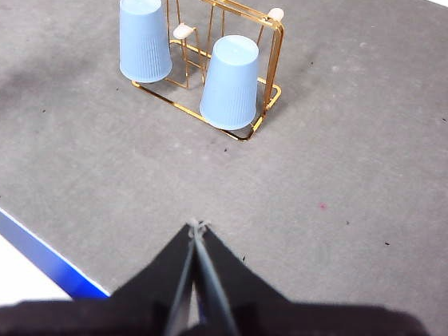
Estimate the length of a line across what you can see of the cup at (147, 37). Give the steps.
Actual size ≈ 6.3 cm
Edges: (120, 37), (167, 37)
Size in pixels = 167 - 120 = 47 px
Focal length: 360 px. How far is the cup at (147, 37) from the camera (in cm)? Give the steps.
Depth = focal length * actual size / size in pixels = 360 * 6.3 / 47 = 48.3 cm
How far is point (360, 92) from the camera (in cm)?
59.4
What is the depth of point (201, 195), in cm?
50.2
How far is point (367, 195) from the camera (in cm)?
49.9
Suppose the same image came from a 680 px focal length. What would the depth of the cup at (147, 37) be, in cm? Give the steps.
Depth = focal length * actual size / size in pixels = 680 * 6.3 / 47 = 91.1 cm
